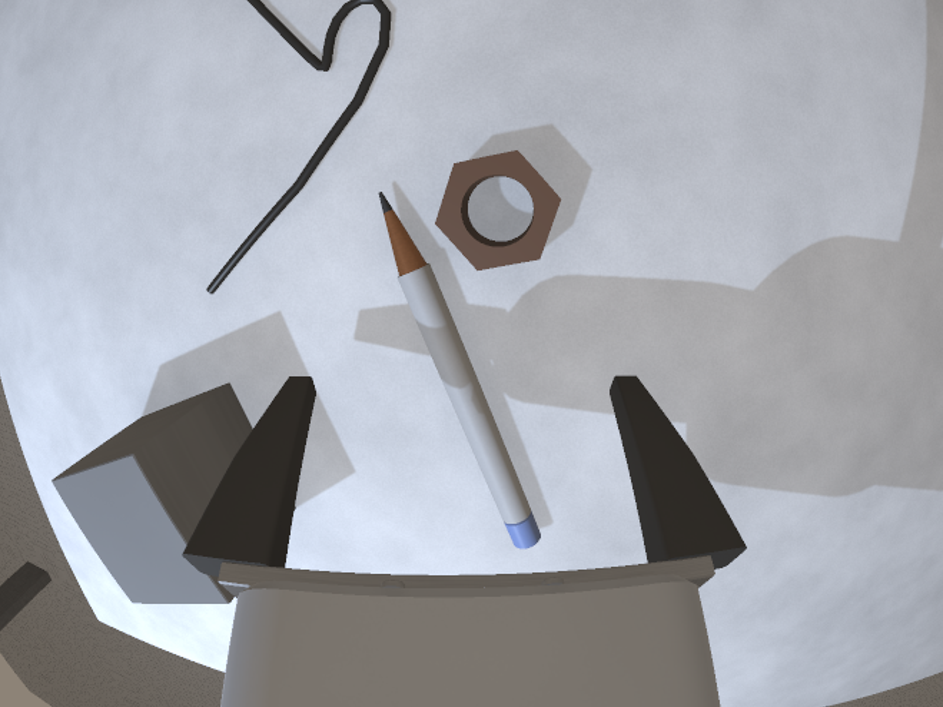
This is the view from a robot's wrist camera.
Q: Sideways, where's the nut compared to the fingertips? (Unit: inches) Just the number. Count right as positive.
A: -0.1
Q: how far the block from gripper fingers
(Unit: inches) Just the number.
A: 4.2
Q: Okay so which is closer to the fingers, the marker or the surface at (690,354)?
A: marker
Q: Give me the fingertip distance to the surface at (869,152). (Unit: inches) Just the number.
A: 6.7
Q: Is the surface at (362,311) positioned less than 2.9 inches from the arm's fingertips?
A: Yep
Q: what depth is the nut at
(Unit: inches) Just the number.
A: 5.4
